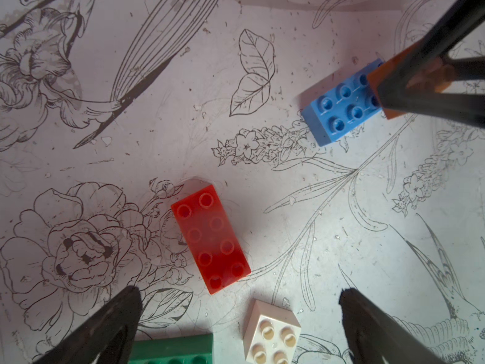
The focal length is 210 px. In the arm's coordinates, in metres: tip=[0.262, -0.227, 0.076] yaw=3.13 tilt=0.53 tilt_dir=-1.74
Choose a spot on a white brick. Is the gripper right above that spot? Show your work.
White brick: at (271, 319)
Going straight down, the gripper lands at: (236, 265)
Error right in the image: about 0.024 m
Error up in the image: about -0.037 m
Image right, in the arm's axes = (cos(yaw), sin(yaw)) = (cos(3.13), sin(3.13)) = (-1.000, 0.012)
Image up, in the arm's axes = (-sin(yaw), cos(yaw)) = (-0.012, -1.000)
Move = error right * image right + error up * image up = 0.024 * (-1.000, 0.012) + (-0.037) * (-0.012, -1.000) = (-0.024, 0.037) m
Target = tip + move = (0.262, -0.227) + (-0.024, 0.037) = (0.238, -0.190) m
Length of the move = sqrt((-0.024)^2 + 0.037^2) = 0.044 m
Lined up (within 0.02 m)? 0.044 >= 0.02, so no
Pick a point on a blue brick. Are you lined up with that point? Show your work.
Blue brick: at (347, 106)
Going straight down, the gripper lands at: (236, 265)
Error right in the image: about 0.081 m
Error up in the image: about 0.105 m
Image right, in the arm's axes = (cos(yaw), sin(yaw)) = (cos(3.13), sin(3.13)) = (-1.000, 0.012)
Image up, in the arm's axes = (-sin(yaw), cos(yaw)) = (-0.012, -1.000)
Move = error right * image right + error up * image up = 0.081 * (-1.000, 0.012) + 0.105 * (-0.012, -1.000) = (-0.082, -0.104) m
Target = tip + move = (0.262, -0.227) + (-0.082, -0.104) = (0.180, -0.331) m
Length of the move = sqrt((-0.082)^2 + (-0.104)^2) = 0.132 m
Lined up (within 0.02 m)? 0.132 >= 0.02, so no
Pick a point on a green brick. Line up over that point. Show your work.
Green brick: at (182, 353)
Going straight down, the gripper lands at: (236, 265)
Error right in the image: about -0.036 m
Error up in the image: about -0.056 m
Image right, in the arm's axes = (cos(yaw), sin(yaw)) = (cos(3.13), sin(3.13)) = (-1.000, 0.012)
Image up, in the arm's axes = (-sin(yaw), cos(yaw)) = (-0.012, -1.000)
Move = error right * image right + error up * image up = -0.036 * (-1.000, 0.012) + (-0.056) * (-0.012, -1.000) = (0.037, 0.056) m
Target = tip + move = (0.262, -0.227) + (0.037, 0.056) = (0.299, -0.171) m
Length of the move = sqrt(0.037^2 + 0.056^2) = 0.067 m
Lined up to begin with (within 0.02 m)? 0.067 >= 0.02, so no
